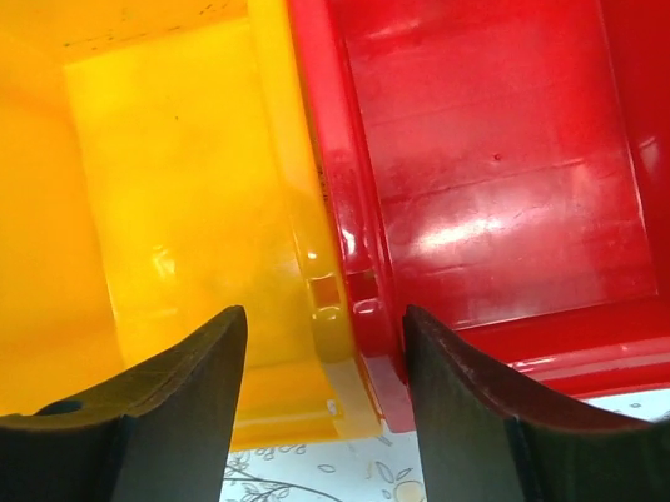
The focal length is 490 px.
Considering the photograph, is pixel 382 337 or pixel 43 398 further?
pixel 43 398

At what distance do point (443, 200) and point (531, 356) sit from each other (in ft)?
0.230

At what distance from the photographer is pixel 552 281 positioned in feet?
0.636

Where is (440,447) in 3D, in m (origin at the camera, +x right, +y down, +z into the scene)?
(0.022, 0.042, 0.104)

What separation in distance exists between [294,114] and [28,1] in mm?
114

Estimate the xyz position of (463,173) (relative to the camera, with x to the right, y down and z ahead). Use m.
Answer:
(0.051, -0.031, 0.197)

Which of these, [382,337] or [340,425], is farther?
[340,425]

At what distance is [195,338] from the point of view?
0.112 m

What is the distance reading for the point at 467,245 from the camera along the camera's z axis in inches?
7.76

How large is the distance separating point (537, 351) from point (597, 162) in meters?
0.082

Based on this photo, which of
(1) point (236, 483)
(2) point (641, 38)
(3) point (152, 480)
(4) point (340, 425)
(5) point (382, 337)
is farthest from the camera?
(1) point (236, 483)

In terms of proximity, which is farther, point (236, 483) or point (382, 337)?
point (236, 483)

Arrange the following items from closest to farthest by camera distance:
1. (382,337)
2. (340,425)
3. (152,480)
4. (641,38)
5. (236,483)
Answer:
(152,480)
(382,337)
(340,425)
(641,38)
(236,483)

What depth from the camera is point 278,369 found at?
0.201 metres

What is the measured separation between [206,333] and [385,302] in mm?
44

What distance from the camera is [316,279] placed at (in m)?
0.122

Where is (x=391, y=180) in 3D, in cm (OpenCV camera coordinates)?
(2.3, -2.8, 20.0)

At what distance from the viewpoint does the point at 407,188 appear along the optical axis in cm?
19.9

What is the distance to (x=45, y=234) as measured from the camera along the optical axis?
0.175 m

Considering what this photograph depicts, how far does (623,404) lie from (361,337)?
0.132 m

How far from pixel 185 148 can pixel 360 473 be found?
15.5 cm

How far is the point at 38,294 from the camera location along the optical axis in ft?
0.541

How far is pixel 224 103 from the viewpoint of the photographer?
20.5 cm
